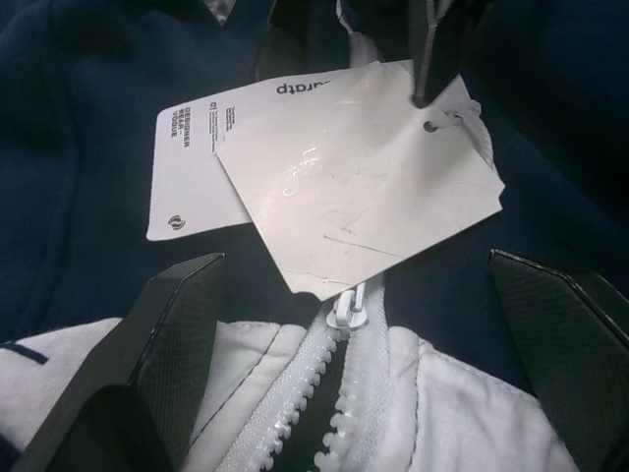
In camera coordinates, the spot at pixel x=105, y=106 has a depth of 134 mm.
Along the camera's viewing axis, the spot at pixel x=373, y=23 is 151 mm out.
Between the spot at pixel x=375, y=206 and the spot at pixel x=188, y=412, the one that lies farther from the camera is the spot at pixel x=375, y=206.
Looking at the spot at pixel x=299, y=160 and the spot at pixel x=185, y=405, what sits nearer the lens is the spot at pixel x=185, y=405.
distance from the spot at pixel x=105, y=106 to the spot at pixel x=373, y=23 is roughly 105 mm
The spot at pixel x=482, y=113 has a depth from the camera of 133 mm.
